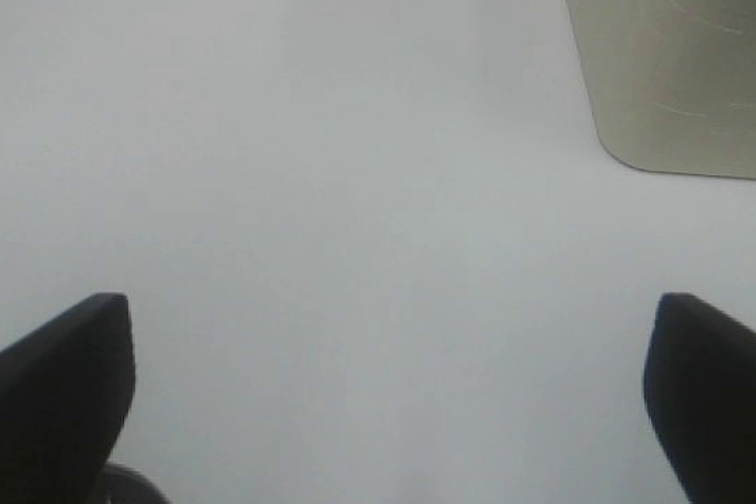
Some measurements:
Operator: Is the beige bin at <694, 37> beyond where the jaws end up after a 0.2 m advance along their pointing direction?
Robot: yes
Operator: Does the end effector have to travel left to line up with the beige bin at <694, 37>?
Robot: no
